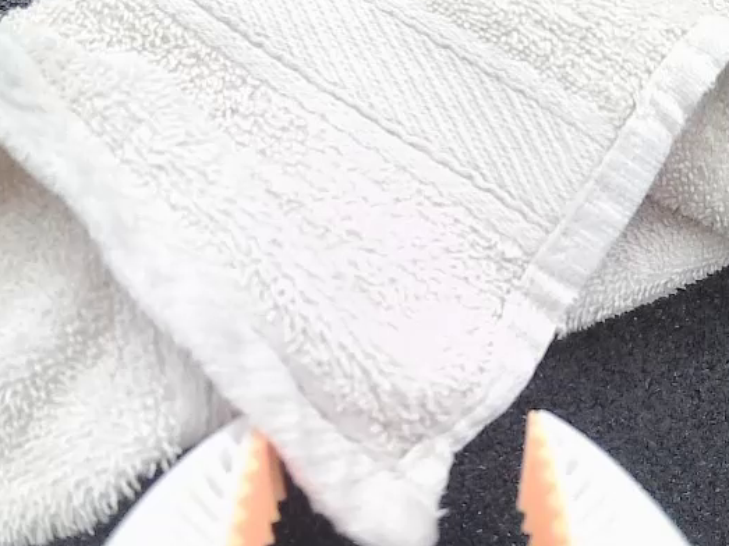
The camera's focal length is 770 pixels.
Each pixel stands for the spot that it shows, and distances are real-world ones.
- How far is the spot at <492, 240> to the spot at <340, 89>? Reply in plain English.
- Roughly 3.0 cm in a straight line.
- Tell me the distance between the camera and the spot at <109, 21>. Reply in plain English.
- Close to 9.7 cm.
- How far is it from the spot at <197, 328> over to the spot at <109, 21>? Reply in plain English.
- About 4.6 cm apart.
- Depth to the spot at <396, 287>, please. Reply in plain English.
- Looks like 10.2 cm.
